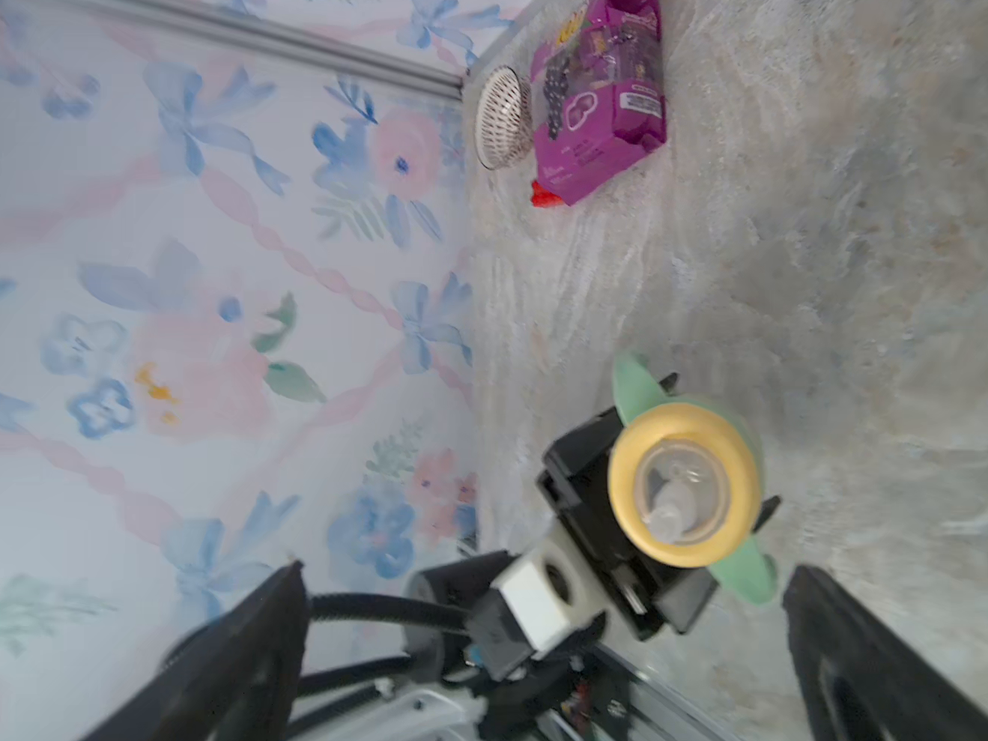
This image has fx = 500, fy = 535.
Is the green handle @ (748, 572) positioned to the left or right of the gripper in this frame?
right
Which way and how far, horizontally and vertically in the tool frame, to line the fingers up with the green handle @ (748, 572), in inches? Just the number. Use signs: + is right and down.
[3.2, 4.2]
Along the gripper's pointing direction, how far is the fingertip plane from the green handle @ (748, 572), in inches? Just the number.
3.4
